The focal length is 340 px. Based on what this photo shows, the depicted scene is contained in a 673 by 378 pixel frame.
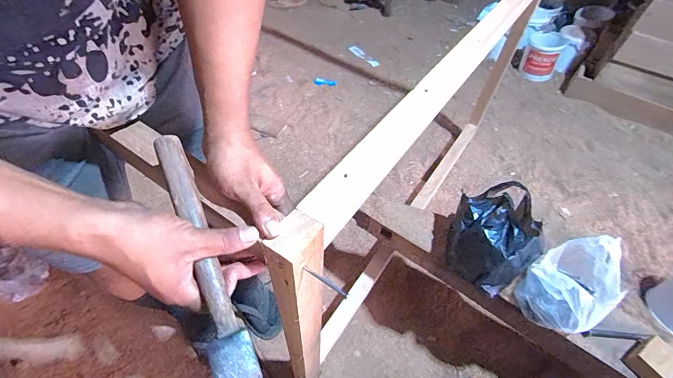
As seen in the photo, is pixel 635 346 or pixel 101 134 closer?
pixel 101 134

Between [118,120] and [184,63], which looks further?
[184,63]

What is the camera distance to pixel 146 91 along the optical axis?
420 mm

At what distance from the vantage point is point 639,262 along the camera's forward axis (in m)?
1.06

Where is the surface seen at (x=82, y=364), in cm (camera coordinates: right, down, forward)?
(-65.8, 45.5, 88.1)

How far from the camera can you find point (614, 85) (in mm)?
1555

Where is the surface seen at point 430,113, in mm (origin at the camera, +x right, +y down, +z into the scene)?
(154, -125, 558)

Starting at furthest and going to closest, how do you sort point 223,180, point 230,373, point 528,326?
point 528,326
point 223,180
point 230,373

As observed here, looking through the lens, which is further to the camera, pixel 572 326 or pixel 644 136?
pixel 644 136

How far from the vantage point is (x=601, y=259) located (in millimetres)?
636

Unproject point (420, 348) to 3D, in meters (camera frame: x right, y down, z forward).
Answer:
(0.231, 0.436, 0.930)

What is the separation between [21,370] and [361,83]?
1736 millimetres

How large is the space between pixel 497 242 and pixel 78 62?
0.67 meters

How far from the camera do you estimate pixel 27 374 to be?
32.92 inches

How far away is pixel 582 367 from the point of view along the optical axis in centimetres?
65.3

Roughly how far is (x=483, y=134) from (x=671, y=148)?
745 millimetres

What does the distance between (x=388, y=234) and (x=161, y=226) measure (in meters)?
0.61

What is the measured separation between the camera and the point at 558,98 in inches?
68.96

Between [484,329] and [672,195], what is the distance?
0.95m

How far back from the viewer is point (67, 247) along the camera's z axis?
10.74 inches

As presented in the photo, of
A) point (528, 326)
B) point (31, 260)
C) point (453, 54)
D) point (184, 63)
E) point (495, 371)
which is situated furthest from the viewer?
point (31, 260)

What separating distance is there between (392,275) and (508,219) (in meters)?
0.52

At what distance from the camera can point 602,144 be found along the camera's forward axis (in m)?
1.46
